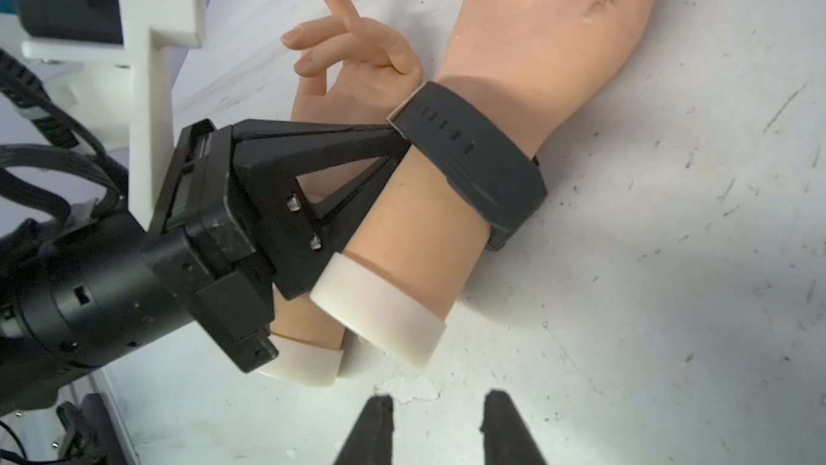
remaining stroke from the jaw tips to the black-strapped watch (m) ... 0.067
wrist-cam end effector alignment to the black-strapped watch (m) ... right: 0.019, then up: 0.028
